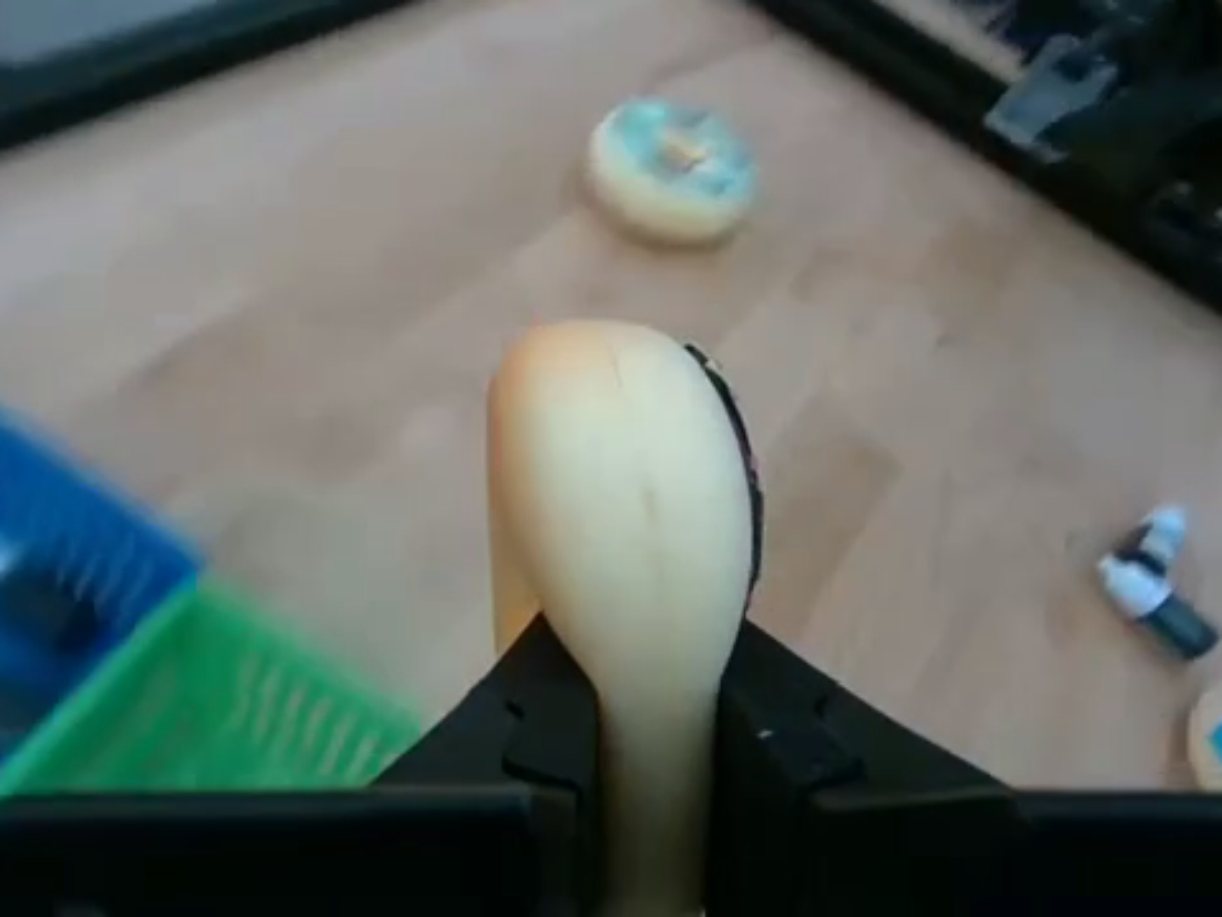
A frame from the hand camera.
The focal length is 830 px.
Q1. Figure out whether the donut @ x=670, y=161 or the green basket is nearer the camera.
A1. the green basket

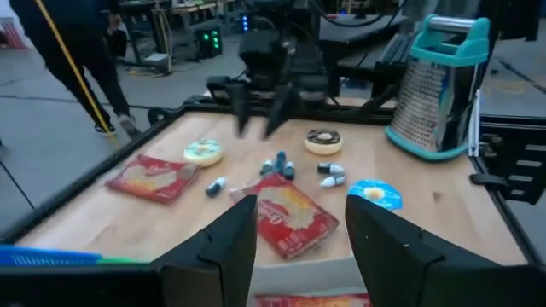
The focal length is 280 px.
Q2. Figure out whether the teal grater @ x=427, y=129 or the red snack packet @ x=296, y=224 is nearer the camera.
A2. the red snack packet

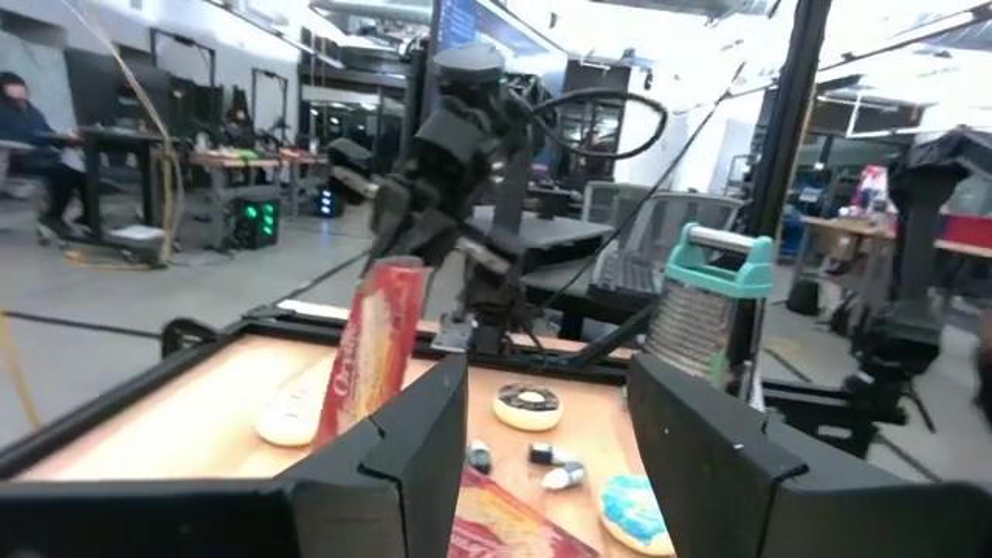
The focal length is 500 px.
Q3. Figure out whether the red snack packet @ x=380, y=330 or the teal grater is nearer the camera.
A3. the red snack packet

